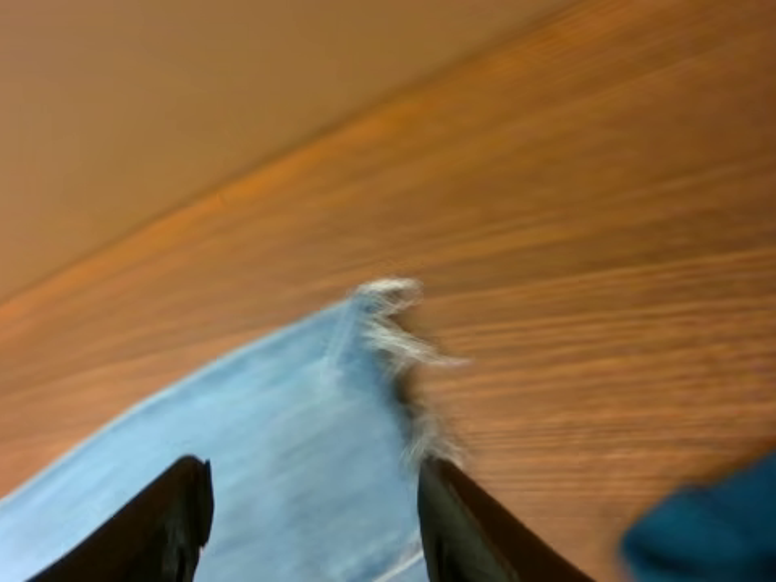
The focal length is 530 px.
The deep blue garment near (746, 531), left of the hand or right of it?
Answer: right
For the hand to aim right at the deep blue garment near (746, 531), up or down according to its camera?
Answer: down
